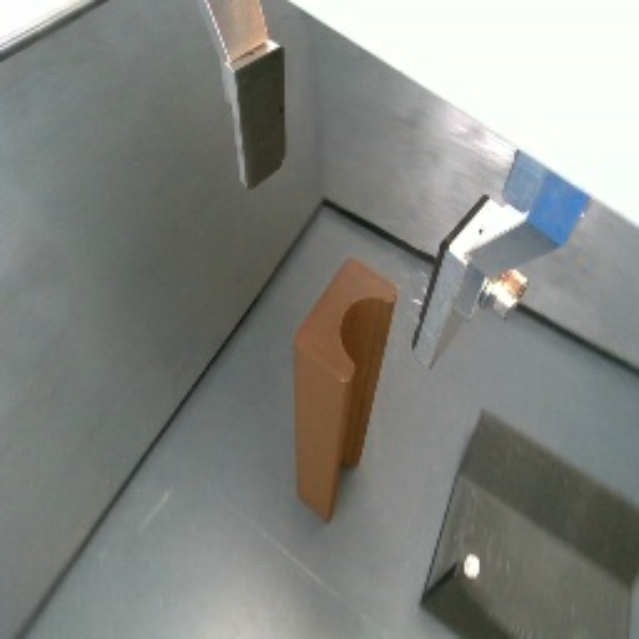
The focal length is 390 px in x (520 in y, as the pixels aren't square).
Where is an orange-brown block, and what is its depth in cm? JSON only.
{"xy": [340, 345], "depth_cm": 16.8}
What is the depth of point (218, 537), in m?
0.27
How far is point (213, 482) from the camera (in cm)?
29.2
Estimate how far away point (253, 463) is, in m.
0.30
